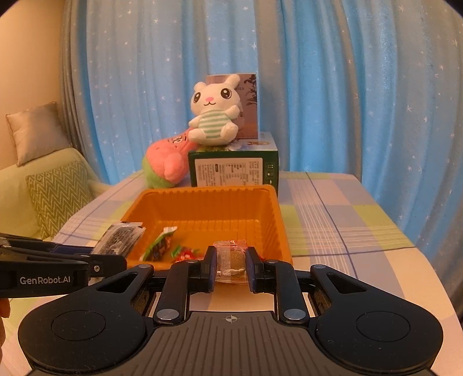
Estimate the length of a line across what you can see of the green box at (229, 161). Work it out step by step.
True size ~ 20.0 cm
Edge pixels: (188, 161), (278, 162)
Size in the image = sqrt((278 - 188)**2 + (162 - 161)**2) = 90 px
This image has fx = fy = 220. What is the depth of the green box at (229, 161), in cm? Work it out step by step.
Depth = focal length * true size / size in the image = 220 * 20.0 / 90 = 48.9 cm
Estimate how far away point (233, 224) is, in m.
0.42
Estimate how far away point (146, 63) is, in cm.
79.5
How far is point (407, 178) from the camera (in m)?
0.58
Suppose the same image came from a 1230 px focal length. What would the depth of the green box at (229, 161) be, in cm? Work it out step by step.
Depth = focal length * true size / size in the image = 1230 * 20.0 / 90 = 273.3 cm
